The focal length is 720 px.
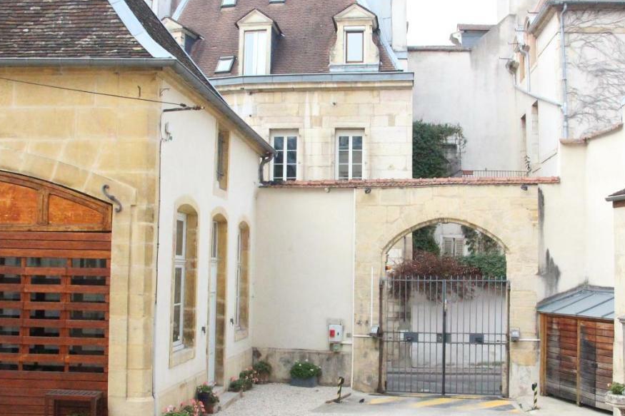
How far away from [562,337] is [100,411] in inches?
298

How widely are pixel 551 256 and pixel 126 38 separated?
27.4ft

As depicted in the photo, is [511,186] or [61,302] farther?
[511,186]

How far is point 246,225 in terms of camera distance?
43.5ft

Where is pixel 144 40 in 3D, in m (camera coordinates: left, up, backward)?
(1.96, 1.96, -8.55)

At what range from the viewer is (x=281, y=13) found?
20.0m

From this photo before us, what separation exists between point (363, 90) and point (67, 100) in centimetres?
1058

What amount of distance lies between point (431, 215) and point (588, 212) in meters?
2.85

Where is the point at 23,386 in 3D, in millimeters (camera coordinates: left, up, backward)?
(3276, -2033, -8320)

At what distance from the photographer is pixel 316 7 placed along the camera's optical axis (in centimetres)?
1983

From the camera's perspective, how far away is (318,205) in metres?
13.8

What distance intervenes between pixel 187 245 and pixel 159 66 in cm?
289

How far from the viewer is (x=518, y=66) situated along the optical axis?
21.8 m

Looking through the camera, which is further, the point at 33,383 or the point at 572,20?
the point at 572,20

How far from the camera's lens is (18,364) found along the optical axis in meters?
8.41

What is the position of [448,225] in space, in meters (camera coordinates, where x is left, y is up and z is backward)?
(-4.16, -0.52, -21.72)

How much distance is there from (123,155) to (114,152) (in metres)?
0.13

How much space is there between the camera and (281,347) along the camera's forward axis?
44.8ft

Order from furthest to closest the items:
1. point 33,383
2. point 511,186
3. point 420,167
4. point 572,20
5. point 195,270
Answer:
1. point 420,167
2. point 572,20
3. point 511,186
4. point 195,270
5. point 33,383

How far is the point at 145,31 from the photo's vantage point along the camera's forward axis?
8.72 meters

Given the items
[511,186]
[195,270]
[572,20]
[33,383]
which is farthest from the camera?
[572,20]

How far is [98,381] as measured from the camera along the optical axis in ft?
27.1

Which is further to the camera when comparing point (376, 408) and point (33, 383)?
point (376, 408)
